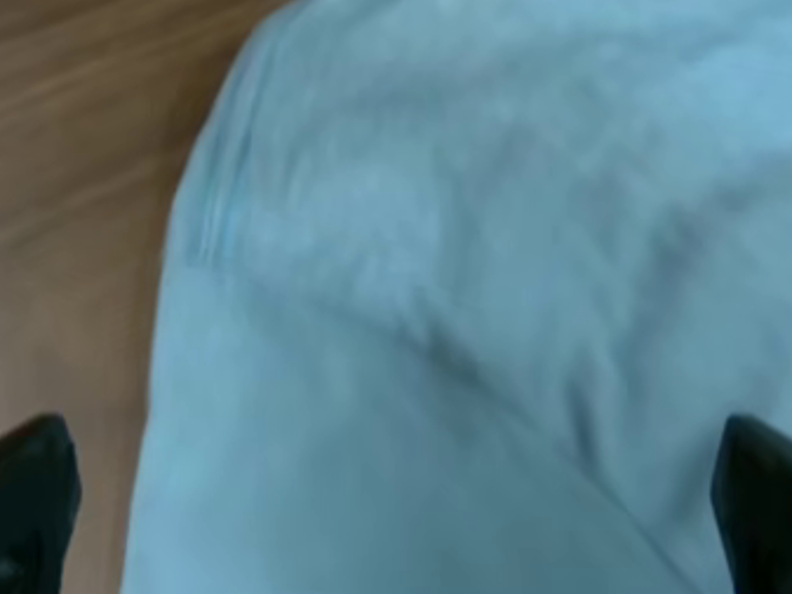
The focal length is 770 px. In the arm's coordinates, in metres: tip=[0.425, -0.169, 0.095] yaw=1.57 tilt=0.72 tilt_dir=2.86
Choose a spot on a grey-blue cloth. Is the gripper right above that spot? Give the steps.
Grey-blue cloth: at (680, 158)
Spot straight below the gripper: (301, 406)
Error right in the image ≈ 0.116 m
Error up in the image ≈ 0.074 m
Image right, in the arm's axes = (cos(yaw), sin(yaw)) = (cos(1.57), sin(1.57)) = (0.001, 1.000)
Image up, in the arm's axes = (-sin(yaw), cos(yaw)) = (-1.000, 0.001)
Move = error right × image right + error up × image up = 0.116 × (0.001, 1.000) + 0.074 × (-1.000, 0.001) = (-0.074, 0.116) m
Goal = tip + move = (0.425, -0.169) + (-0.074, 0.116) = (0.351, -0.053) m
Distance to move = √((-0.074)² + 0.116²) = 0.138 m
Lined up (within 0.02 m)? 0.138 ≥ 0.02, so no
